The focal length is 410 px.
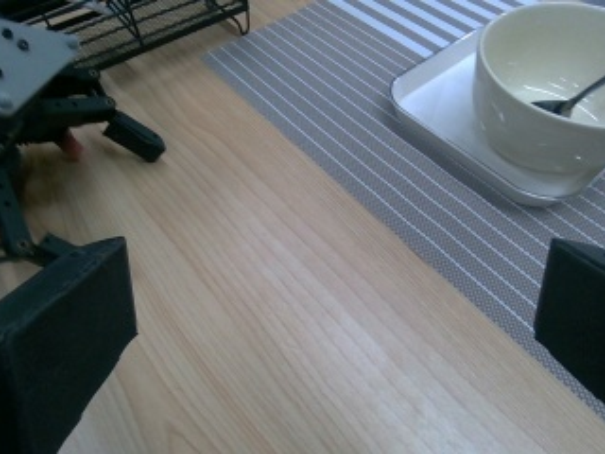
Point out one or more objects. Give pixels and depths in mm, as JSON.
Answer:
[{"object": "bowl", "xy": [547, 114], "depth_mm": 219}]

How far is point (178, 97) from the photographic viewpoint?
0.34 metres

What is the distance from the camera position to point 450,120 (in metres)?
0.31

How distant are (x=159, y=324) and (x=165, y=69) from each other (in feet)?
0.79

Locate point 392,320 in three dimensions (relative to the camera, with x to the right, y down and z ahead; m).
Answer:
(0.050, 0.052, 0.230)

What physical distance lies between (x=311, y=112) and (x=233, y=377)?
0.21 metres

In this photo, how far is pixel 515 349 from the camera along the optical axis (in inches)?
8.62

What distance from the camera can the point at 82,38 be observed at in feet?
1.30

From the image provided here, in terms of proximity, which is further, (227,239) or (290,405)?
(227,239)

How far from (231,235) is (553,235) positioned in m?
0.20

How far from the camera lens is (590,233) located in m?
0.26

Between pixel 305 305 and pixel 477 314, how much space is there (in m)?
0.10

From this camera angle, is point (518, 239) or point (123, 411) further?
point (518, 239)

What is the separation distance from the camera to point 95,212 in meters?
0.28

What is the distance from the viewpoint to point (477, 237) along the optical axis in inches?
10.13

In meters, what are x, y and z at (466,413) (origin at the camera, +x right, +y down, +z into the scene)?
(0.080, 0.092, 0.203)

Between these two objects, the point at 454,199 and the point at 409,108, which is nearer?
the point at 454,199

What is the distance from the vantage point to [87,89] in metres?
0.28
